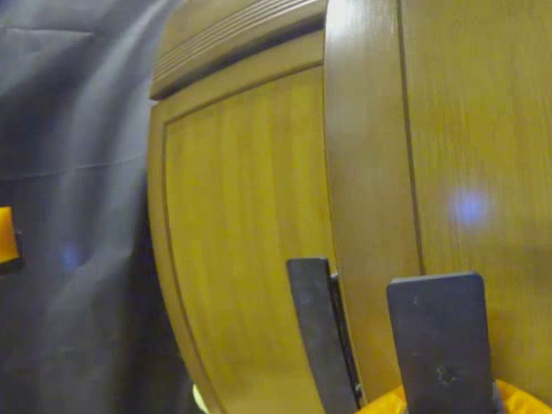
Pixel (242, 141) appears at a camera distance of 20.0 centimeters.
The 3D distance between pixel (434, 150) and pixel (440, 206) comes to 2.4 centimeters.
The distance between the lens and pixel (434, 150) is 11.8 centimeters.
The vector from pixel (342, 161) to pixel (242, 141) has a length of 8.6 centimeters.
